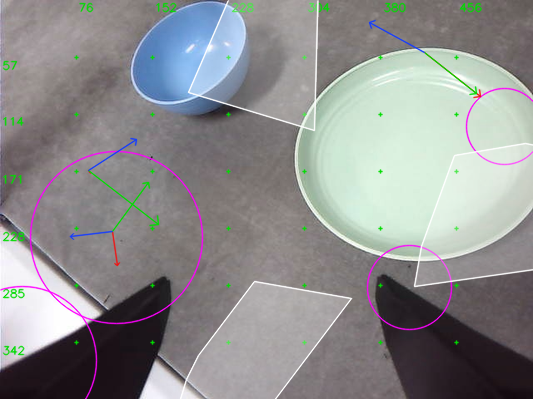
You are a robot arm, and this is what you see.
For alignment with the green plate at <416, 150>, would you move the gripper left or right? right
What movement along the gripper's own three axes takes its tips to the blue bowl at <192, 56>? 9.7cm to the left, 6.7cm up, 38.1cm forward
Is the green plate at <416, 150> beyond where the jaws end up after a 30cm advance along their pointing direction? nope
